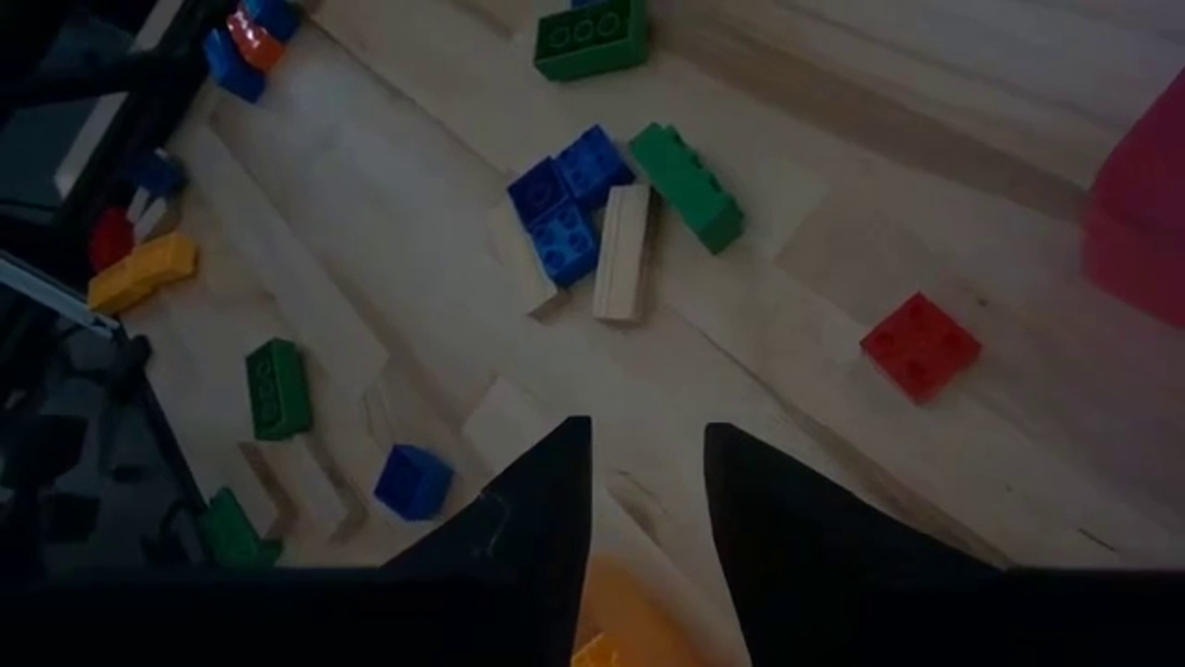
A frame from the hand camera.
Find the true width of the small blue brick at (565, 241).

0.031 metres

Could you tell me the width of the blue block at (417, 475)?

0.037 metres

